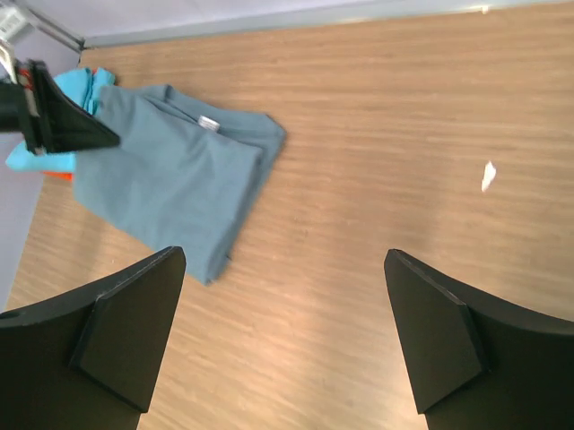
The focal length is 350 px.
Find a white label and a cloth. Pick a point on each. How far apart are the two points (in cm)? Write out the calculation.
White label: at (204, 121), depth ≈ 50.7 cm
Cloth: at (180, 184), depth ≈ 48.7 cm
Offset in the image plane ≈ 9.7 cm
Depth offset = 50.7 − 48.7 = 2.0 cm
Straight-line distance = √(offset in the image plane² + depth offset²) = √(9.7² + 2.0²) = 9.9 cm
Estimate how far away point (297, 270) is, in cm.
42.7
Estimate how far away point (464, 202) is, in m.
0.357
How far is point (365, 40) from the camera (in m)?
0.443
